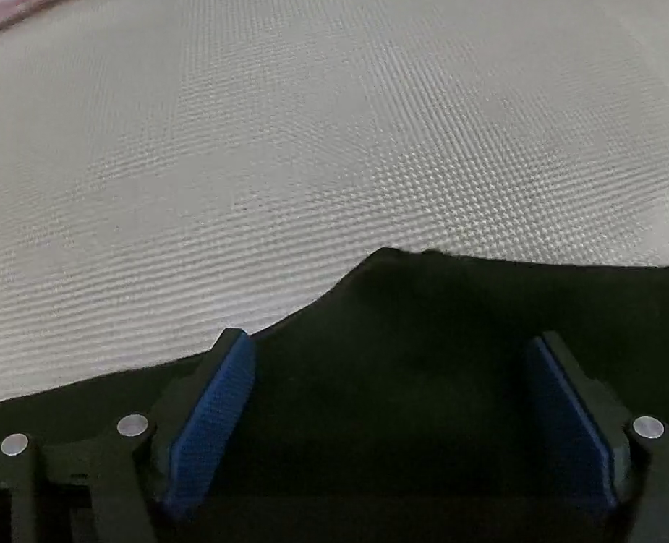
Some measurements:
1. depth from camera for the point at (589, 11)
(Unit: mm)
Approx. 222 millimeters.
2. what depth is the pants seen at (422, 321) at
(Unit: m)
Approx. 0.131 meters.
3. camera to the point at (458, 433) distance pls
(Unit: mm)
Approx. 114 millimeters.
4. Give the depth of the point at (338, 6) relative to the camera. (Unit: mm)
Approx. 219 millimeters.
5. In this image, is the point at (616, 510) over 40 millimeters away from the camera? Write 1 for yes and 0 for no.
1
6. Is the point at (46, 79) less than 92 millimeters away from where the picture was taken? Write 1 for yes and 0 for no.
0
